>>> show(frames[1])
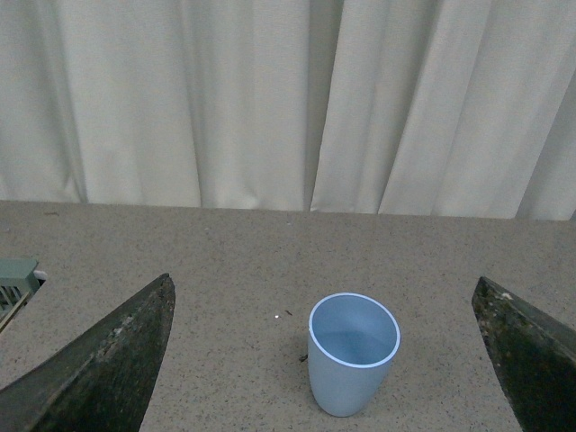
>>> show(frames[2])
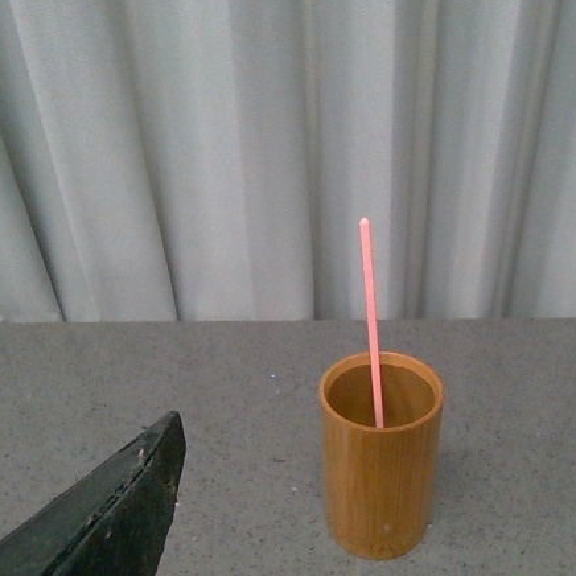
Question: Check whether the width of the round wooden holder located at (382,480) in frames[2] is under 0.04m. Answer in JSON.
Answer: {"answer": false}

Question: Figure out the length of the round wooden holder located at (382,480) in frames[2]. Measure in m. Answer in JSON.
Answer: {"answer_m": 0.150}

